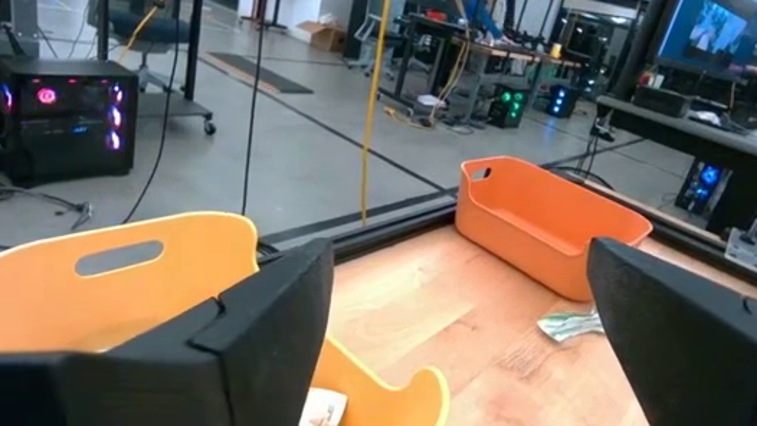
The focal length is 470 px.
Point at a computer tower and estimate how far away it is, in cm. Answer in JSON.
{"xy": [64, 111], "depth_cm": 176.6}
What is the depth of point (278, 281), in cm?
8.1
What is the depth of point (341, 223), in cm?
213.3
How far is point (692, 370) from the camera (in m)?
0.07
